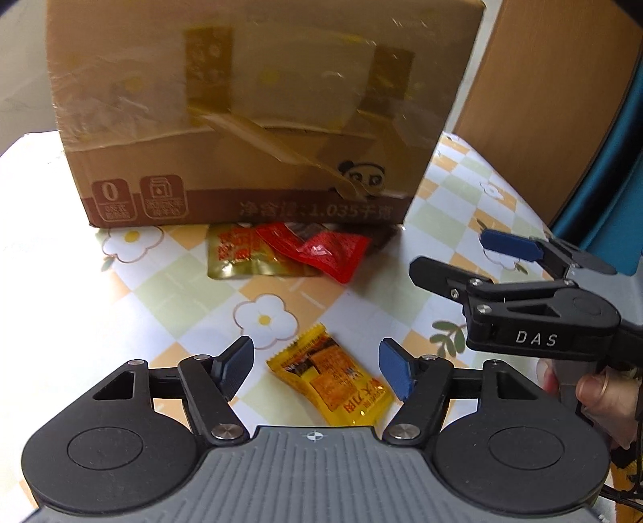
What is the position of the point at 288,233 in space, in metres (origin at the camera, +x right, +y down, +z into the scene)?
(-0.022, -0.030, 0.236)

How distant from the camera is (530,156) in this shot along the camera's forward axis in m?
0.474

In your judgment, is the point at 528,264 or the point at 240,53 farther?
the point at 528,264

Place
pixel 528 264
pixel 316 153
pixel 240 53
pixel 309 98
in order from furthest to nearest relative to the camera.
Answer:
pixel 528 264 → pixel 316 153 → pixel 309 98 → pixel 240 53

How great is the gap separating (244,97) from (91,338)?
0.177 m

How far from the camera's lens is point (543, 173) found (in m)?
0.476

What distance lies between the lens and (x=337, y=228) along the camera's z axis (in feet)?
0.829

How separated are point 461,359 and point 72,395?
25.6 centimetres

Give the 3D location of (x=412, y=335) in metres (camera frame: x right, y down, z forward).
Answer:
(0.065, 0.043, 0.196)

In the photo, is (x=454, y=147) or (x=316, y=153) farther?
(x=454, y=147)

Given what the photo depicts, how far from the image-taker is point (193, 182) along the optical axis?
19.4 cm

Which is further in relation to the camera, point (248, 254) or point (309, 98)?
point (248, 254)

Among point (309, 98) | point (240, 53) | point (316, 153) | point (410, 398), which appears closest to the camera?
point (410, 398)

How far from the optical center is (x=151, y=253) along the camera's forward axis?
20.3 centimetres

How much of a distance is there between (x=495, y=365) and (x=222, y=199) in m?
0.200

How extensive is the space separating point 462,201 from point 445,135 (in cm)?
25.7

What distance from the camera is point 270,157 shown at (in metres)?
0.190

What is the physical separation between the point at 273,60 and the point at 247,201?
0.107 metres

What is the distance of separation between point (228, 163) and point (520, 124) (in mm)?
580

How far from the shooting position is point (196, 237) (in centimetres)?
22.1

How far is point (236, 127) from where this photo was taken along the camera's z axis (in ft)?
0.548

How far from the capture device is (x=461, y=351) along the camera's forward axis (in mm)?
192

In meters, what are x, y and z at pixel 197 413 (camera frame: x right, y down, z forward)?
(-0.031, 0.037, 0.067)
